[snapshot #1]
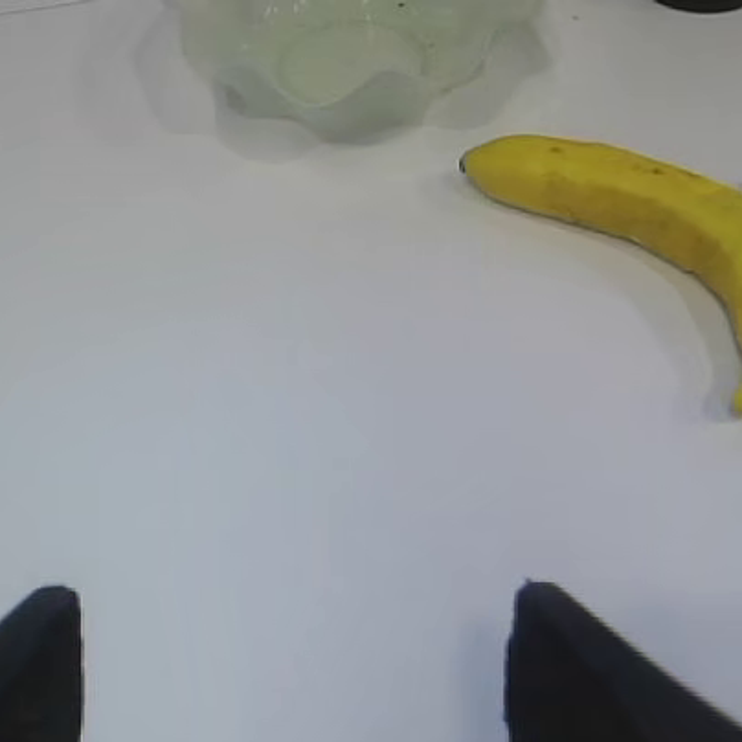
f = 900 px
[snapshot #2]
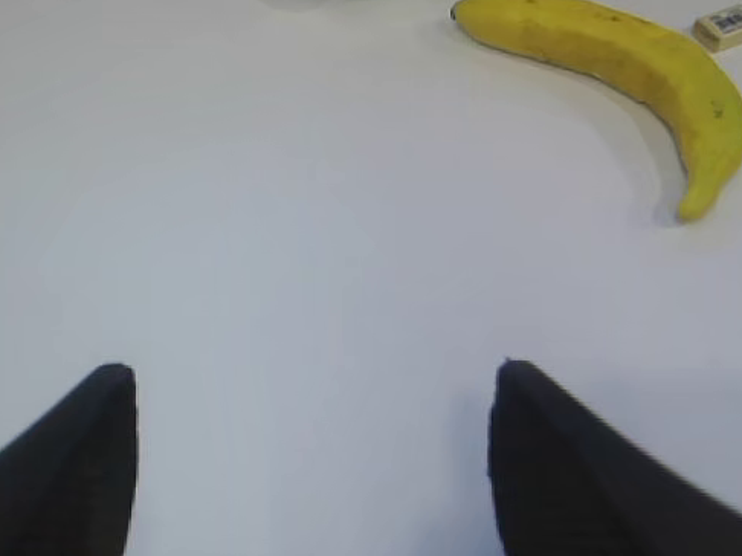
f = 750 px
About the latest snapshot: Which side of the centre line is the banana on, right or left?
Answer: right
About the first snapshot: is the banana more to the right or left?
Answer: right
